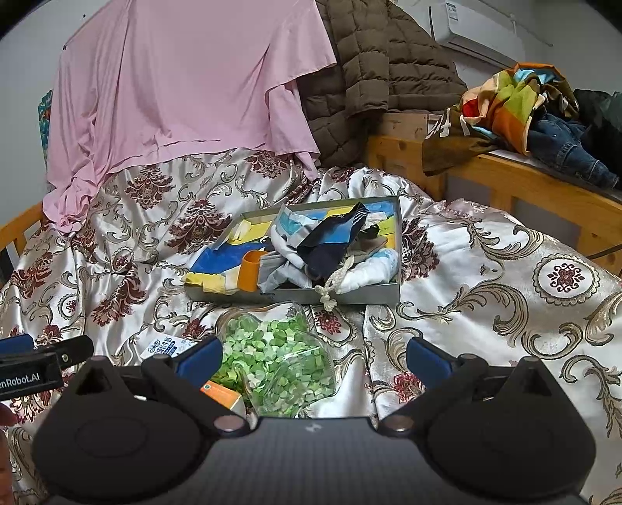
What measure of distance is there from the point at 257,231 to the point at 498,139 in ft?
1.73

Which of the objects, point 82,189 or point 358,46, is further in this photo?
point 82,189

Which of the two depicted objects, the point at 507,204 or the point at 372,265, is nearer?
the point at 372,265

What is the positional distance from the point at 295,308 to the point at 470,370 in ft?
0.89

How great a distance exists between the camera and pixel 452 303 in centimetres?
34.8

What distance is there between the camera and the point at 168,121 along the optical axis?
2.851 ft

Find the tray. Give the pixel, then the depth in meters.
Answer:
(350, 297), 0.359 meters

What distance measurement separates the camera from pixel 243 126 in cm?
98.7

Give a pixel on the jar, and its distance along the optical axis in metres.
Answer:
(272, 357), 0.280 metres

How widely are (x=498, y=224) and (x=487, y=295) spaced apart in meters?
0.10

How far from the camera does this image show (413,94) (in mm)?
686

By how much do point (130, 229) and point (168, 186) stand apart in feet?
0.59

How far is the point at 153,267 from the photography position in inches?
22.53

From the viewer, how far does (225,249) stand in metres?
0.56

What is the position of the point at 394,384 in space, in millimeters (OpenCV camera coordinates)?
(83, 118, 276)

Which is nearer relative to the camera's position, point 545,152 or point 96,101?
point 545,152

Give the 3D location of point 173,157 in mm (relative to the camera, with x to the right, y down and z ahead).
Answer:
(-430, -347, 756)

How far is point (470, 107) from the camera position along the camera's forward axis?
439 mm

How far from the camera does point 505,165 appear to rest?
388 mm

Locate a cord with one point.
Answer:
(328,302)
